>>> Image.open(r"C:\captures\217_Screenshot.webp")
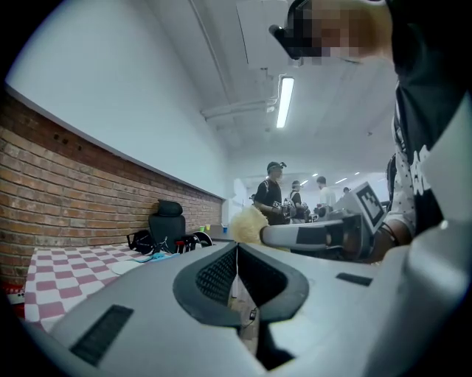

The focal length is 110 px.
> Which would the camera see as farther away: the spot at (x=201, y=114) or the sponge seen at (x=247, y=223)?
the spot at (x=201, y=114)
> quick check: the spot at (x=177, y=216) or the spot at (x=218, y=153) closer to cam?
the spot at (x=177, y=216)
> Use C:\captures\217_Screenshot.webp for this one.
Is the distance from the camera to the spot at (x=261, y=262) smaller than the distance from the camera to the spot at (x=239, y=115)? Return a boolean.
true
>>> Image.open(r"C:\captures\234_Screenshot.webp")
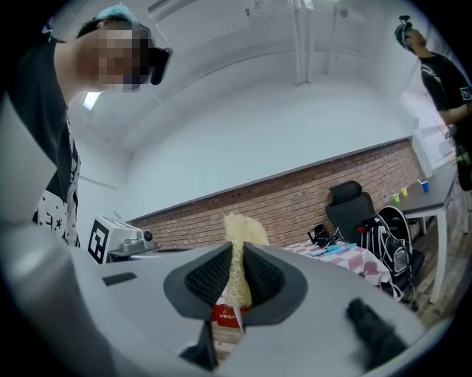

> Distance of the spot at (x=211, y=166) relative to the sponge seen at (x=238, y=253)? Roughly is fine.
~1.3 metres
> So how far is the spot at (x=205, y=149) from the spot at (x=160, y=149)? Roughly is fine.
~1.1 metres
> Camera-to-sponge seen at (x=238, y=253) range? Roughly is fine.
~0.1 metres
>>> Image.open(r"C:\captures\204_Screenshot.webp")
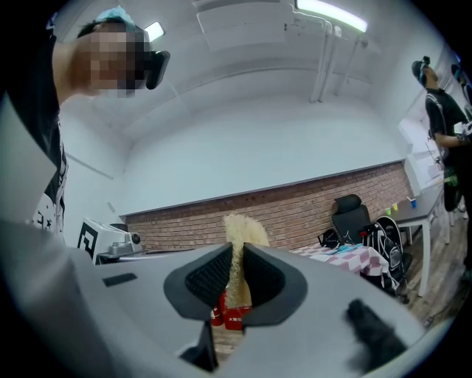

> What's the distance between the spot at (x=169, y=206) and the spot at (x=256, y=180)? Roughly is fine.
~1.1 metres
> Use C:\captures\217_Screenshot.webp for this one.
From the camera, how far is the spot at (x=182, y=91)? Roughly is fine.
~1.2 metres
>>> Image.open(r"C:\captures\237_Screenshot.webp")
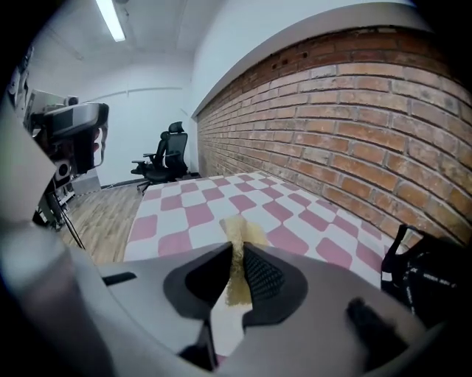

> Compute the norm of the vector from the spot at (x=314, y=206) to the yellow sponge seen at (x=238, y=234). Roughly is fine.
~0.3 metres
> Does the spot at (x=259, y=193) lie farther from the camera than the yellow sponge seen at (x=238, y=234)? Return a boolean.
true
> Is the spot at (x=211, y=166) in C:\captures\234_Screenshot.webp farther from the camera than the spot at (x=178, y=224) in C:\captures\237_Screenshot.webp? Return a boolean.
true
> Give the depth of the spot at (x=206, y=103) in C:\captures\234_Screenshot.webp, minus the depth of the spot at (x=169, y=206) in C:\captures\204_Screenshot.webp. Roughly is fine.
0.4 metres
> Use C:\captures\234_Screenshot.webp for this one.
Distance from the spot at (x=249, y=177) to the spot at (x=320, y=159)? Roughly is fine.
~0.7 metres
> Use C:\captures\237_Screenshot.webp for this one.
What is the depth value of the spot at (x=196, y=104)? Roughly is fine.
~1.5 metres
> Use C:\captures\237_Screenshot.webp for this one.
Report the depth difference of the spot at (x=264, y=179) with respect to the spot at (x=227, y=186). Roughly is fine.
~0.1 metres
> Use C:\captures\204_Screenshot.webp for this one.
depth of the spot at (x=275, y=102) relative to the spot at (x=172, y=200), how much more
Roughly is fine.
~0.3 metres
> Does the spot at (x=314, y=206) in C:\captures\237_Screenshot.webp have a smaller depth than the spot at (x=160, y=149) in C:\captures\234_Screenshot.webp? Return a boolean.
true
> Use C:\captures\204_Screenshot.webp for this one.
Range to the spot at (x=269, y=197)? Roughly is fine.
~1.2 metres
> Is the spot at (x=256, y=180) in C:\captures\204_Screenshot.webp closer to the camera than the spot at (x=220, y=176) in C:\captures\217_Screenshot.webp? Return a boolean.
true
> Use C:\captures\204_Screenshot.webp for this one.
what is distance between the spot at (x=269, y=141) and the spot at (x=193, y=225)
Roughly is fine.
~1.4 metres
